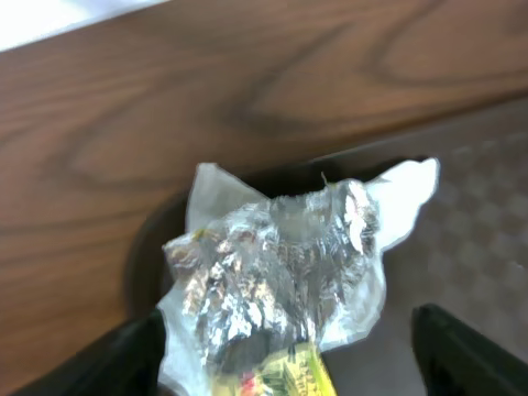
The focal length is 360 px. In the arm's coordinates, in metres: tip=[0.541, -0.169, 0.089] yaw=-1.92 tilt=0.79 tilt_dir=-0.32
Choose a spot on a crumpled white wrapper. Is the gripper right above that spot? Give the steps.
Crumpled white wrapper: at (276, 265)
Going straight down, the gripper lands at: (290, 324)
Gap right in the picture ≈ -0.006 m
Gap up in the picture ≈ 0.023 m
Picture right, in the arm's axes = (cos(yaw), sin(yaw)) = (cos(-1.92), sin(-1.92)) = (-0.342, -0.940)
Picture up, in the arm's axes = (-sin(yaw), cos(yaw)) = (0.940, -0.342)
Move = gap right · picture right + gap up · picture up = -0.006 · (-0.342, -0.940) + 0.023 · (0.940, -0.342) = (0.024, -0.002) m
New position = tip + move = (0.541, -0.169) + (0.024, -0.002) = (0.565, -0.171) m
Distance to move = √(0.024² + (-0.002)²) = 0.024 m
Lined up (within 0.02 m)? 0.024 ≥ 0.02, so no
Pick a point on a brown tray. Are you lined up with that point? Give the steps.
Brown tray: at (507, 220)
Going straight down, the gripper lands at: (290, 324)
Gap right in the picture ≈ 0.116 m
Gap up in the picture ≈ 0.053 m
Picture right, in the arm's axes = (cos(yaw), sin(yaw)) = (cos(-1.92), sin(-1.92)) = (-0.342, -0.940)
Picture up, in the arm's axes = (-sin(yaw), cos(yaw)) = (0.940, -0.342)
Move = gap right · picture right + gap up · picture up = 0.116 · (-0.342, -0.940) + 0.053 · (0.940, -0.342) = (0.010, -0.127) m
New position = tip + move = (0.541, -0.169) + (0.010, -0.127) = (0.551, -0.296) m
Distance to move = √(0.010² + (-0.127)²) = 0.127 m
Lined up (within 0.02 m)? 0.127 ≥ 0.02, so no
